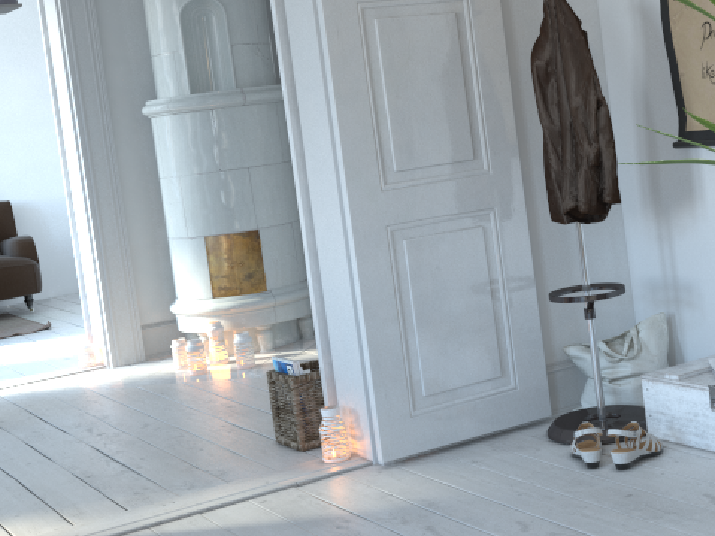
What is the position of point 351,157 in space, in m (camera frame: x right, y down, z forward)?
(-0.02, -0.35, 4.19)

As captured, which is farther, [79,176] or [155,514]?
[79,176]

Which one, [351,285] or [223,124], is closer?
[351,285]

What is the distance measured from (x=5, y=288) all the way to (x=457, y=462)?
20.5ft

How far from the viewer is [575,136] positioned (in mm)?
4126

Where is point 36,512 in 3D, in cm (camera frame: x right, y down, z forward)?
(-102, 78, 441)

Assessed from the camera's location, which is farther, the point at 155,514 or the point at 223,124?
the point at 223,124

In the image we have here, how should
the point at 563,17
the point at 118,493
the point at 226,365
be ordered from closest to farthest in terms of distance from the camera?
the point at 563,17
the point at 118,493
the point at 226,365

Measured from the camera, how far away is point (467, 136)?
14.4 ft

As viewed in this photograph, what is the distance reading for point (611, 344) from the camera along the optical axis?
4.62m

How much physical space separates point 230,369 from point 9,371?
1.59 m

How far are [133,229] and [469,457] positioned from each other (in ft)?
10.9

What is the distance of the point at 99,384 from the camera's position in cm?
661

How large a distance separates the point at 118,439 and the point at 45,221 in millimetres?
5896

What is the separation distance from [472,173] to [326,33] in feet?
2.27

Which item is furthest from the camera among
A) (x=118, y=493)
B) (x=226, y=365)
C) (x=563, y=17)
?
(x=226, y=365)

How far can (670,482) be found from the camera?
146 inches

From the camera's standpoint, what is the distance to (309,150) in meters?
4.41

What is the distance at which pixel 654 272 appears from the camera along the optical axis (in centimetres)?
468

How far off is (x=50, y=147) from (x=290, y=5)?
272 inches

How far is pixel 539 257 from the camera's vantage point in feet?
15.2

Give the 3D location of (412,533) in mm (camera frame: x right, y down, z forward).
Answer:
(152, 713, 3618)

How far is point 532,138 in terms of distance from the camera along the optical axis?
4.59m
